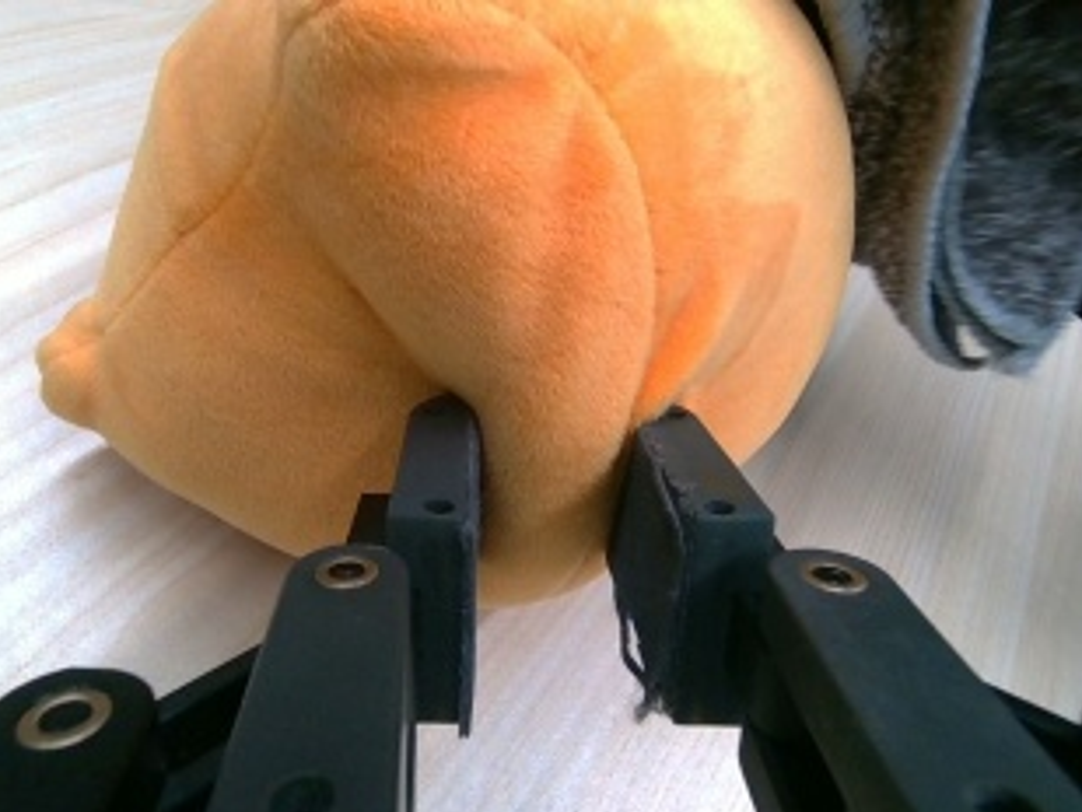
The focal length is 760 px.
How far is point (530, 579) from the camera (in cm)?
10.0
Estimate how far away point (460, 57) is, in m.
0.075
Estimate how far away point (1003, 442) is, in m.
0.259
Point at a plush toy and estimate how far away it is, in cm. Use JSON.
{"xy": [512, 285], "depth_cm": 8.2}
